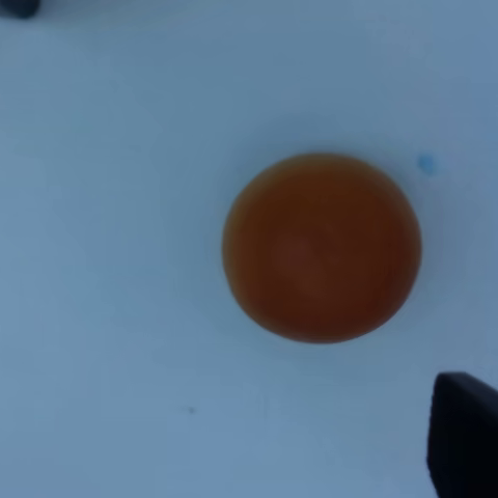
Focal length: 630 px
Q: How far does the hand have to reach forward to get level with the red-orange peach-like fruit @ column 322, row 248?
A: 9.6 cm
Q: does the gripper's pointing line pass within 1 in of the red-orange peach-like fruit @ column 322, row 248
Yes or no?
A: No
